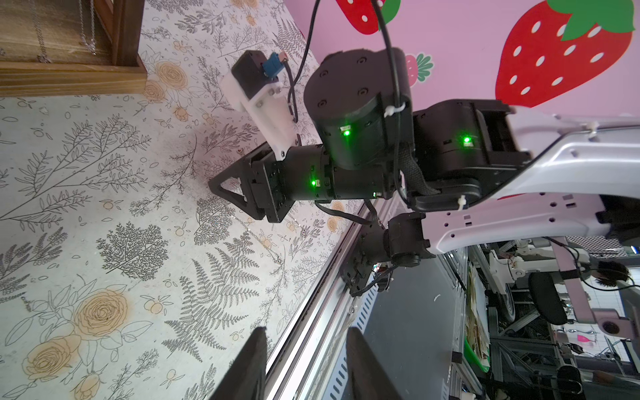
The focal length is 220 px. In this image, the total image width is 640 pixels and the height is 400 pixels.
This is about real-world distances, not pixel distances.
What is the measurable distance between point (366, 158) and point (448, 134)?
65 mm

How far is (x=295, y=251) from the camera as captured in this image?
15.19 inches

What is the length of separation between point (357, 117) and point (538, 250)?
1212mm

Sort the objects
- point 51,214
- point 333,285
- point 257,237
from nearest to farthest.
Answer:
point 51,214 → point 257,237 → point 333,285

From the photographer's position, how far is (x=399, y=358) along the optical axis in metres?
0.499

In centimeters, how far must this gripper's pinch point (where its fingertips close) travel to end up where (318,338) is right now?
32.1

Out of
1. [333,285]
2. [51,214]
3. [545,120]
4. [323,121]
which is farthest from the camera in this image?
[333,285]

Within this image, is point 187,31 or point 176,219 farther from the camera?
point 187,31

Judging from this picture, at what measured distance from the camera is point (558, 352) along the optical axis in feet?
6.320

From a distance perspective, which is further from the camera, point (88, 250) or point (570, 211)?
point (570, 211)

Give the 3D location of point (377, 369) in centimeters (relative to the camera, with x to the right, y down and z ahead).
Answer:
(2.0, 4.7, 6.9)

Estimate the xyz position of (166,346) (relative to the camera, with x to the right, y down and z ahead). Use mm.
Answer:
(-158, 141, 243)

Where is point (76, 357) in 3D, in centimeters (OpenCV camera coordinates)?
(-21.1, 12.5, 19.9)

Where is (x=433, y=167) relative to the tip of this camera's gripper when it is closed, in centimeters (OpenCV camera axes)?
(9.3, -7.9, 7.7)

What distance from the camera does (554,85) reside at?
43.1cm

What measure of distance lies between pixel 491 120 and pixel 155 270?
355 millimetres

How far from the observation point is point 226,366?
0.277 m

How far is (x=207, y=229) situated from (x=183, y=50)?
255mm

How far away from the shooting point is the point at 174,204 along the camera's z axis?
278mm

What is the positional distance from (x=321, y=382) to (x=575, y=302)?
61.2 centimetres

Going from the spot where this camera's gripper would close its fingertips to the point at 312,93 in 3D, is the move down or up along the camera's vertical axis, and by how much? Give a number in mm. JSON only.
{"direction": "up", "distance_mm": 128}

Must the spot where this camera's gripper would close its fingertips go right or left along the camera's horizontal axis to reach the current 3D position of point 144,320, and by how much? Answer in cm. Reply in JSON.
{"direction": "left", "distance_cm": 17.6}

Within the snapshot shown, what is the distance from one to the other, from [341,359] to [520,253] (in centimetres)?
103.7

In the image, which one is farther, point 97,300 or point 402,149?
point 97,300

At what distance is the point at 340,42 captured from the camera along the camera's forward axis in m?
0.563

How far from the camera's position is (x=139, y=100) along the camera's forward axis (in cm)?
28.0

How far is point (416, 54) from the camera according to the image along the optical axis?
19.73 inches
